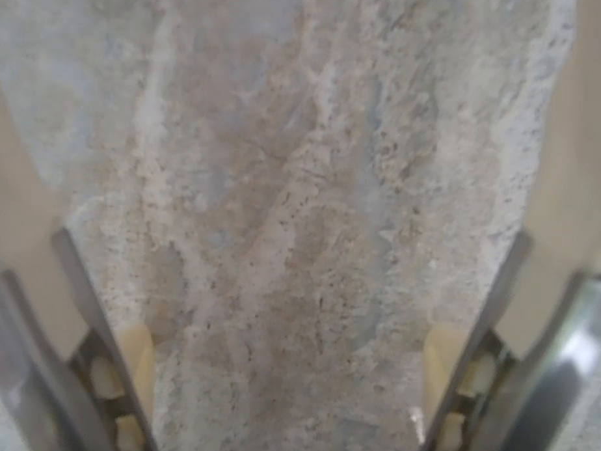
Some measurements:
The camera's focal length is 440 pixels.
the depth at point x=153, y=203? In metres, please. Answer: about 0.087m
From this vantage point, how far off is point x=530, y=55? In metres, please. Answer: about 0.090m
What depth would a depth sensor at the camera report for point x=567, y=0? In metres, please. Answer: about 0.089m
